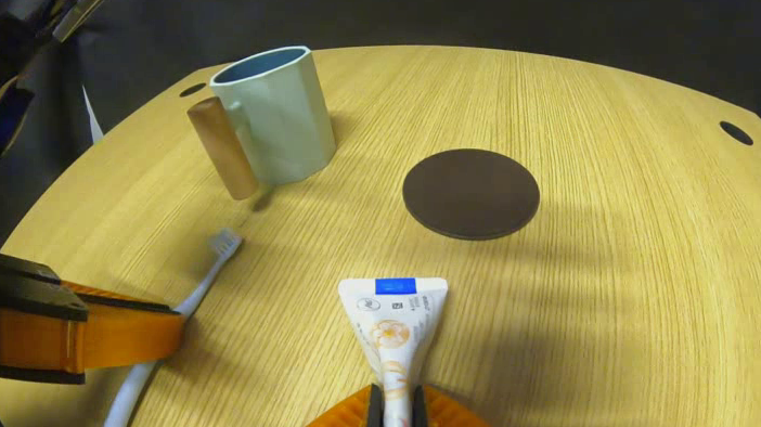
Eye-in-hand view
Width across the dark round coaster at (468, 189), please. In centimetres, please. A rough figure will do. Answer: about 10 centimetres
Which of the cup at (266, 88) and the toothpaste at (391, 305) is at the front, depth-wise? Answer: the toothpaste
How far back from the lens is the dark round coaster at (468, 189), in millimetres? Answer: about 239 millimetres
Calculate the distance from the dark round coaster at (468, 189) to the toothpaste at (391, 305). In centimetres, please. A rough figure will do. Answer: about 12 centimetres
